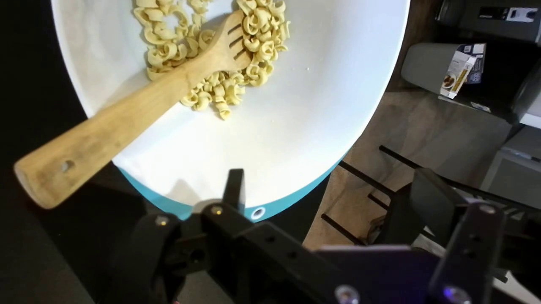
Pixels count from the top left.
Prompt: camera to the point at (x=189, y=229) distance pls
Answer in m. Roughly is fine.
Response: 0.1 meters.

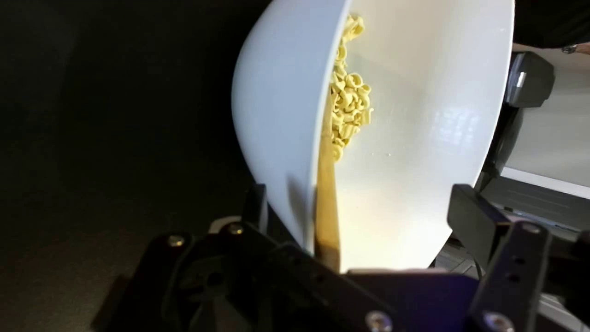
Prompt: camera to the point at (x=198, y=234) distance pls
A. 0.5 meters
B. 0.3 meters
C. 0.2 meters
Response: B. 0.3 meters

